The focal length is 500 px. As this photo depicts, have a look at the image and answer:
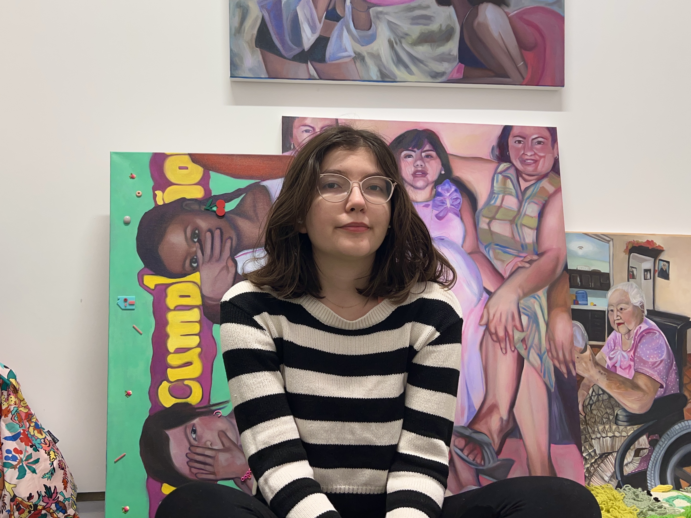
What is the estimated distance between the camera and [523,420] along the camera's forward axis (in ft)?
4.93

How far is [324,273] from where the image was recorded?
1114 mm

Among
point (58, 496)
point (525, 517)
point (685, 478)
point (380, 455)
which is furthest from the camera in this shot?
point (685, 478)

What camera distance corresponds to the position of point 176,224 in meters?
1.48

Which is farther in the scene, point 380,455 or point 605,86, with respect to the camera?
point 605,86

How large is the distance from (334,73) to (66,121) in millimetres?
824

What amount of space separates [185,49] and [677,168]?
5.48ft

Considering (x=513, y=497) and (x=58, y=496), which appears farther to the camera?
(x=58, y=496)

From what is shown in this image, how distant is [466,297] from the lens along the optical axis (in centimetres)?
154

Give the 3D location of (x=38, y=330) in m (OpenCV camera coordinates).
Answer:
(-0.92, 0.21, 1.51)

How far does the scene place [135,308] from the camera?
56.9 inches

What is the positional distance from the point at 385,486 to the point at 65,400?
104cm

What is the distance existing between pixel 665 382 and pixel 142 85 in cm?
189

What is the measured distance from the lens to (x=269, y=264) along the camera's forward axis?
1096 mm

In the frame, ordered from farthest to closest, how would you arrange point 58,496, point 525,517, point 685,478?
1. point 685,478
2. point 58,496
3. point 525,517

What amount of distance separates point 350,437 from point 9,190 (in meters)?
1.26

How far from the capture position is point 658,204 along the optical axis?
5.61ft

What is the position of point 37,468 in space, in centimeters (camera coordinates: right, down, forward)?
(-80, 55, 131)

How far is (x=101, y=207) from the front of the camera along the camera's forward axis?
1.53m

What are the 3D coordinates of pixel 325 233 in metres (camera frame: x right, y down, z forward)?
(-0.04, -0.05, 1.03)

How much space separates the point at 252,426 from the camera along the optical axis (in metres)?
0.96

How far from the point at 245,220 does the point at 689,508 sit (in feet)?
4.80
